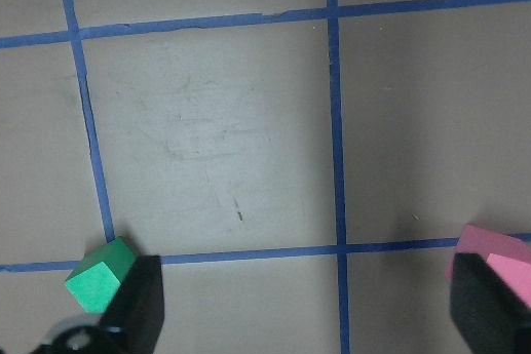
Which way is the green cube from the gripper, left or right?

Left

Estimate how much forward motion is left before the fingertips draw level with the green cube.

10.5 inches

